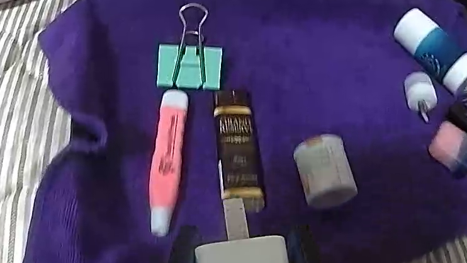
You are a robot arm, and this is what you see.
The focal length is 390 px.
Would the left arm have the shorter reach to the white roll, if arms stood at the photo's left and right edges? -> no
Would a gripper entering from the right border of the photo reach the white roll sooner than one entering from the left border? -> yes
